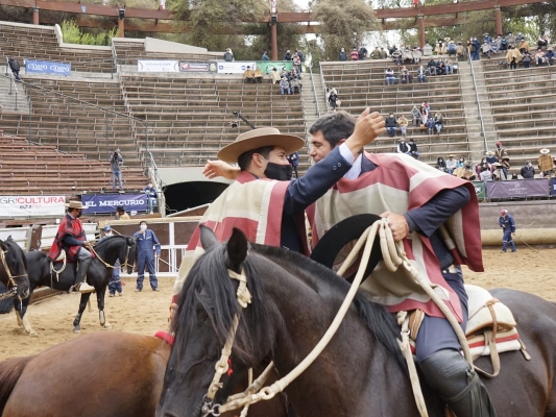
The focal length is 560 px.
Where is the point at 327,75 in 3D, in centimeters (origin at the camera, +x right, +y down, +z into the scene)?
(282, -762, 3210)

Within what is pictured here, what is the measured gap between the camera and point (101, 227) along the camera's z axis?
53.6 feet

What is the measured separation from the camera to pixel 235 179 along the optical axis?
2932mm

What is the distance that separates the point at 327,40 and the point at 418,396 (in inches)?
1576

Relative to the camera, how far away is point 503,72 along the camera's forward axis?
29536 mm

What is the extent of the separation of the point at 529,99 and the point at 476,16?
14.9 m

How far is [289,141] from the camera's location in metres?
2.87

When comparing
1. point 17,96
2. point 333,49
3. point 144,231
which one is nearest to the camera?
point 144,231

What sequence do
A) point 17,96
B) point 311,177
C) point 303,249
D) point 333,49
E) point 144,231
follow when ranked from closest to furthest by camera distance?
point 311,177 → point 303,249 → point 144,231 → point 17,96 → point 333,49

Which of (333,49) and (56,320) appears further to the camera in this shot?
(333,49)

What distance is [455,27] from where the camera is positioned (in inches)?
1892

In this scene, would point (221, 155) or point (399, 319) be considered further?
point (221, 155)

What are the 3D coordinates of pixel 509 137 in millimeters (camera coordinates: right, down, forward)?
(10914, -3368, 26049)

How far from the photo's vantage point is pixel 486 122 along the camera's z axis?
27403 millimetres

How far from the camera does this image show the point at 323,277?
2203 mm

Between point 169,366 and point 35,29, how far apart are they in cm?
3680

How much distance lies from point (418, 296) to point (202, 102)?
1132 inches

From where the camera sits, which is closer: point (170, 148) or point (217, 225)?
point (217, 225)

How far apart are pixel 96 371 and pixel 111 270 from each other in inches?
313

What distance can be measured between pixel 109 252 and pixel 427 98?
73.9 feet

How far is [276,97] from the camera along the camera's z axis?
100 ft

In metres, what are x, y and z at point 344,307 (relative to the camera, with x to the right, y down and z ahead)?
(0.25, 0.37, 2.08)

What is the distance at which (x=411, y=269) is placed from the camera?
7.40 ft
